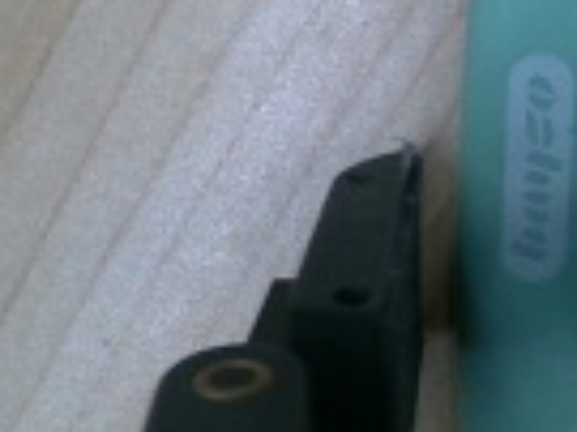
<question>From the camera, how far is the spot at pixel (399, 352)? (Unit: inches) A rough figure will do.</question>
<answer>3</answer>
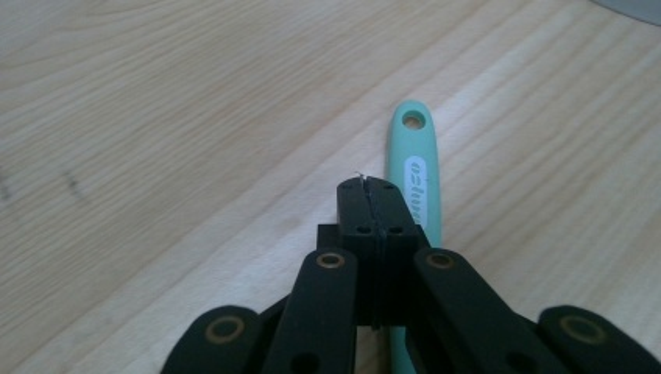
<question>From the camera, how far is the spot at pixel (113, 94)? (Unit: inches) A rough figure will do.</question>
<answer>5</answer>
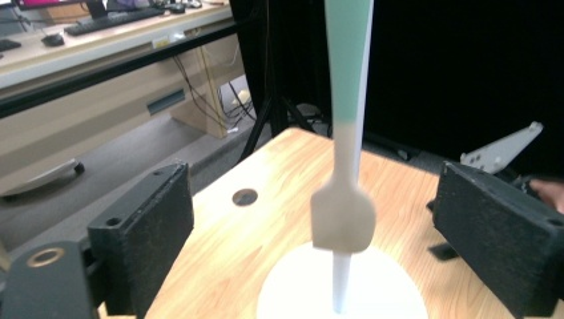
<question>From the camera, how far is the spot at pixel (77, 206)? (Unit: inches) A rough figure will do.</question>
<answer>57</answer>
